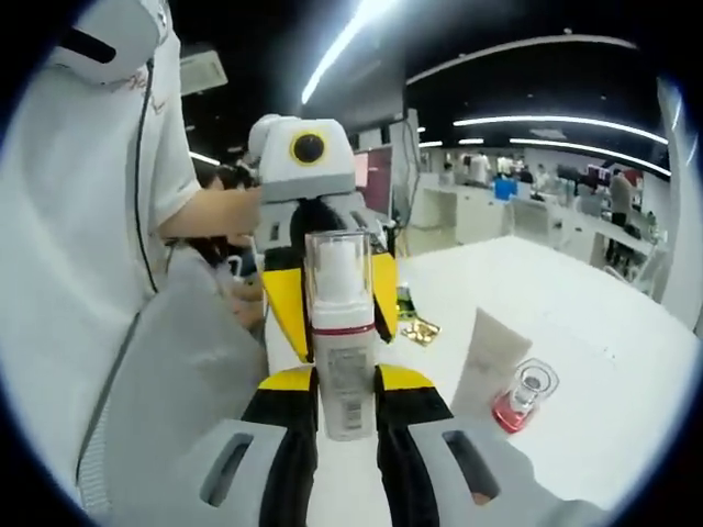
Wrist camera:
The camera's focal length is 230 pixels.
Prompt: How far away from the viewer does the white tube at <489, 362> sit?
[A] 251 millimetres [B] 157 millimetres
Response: B

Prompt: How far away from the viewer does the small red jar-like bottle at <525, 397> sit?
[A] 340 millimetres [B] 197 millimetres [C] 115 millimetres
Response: C

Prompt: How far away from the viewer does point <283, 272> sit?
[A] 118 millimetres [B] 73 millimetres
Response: A

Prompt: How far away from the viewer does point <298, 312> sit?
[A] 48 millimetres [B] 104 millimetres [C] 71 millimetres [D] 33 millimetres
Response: B

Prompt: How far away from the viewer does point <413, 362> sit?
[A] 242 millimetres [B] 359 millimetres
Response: B

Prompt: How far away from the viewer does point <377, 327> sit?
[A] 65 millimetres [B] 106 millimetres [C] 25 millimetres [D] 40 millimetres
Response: B

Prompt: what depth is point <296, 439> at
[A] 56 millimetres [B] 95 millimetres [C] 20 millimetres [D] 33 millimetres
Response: A

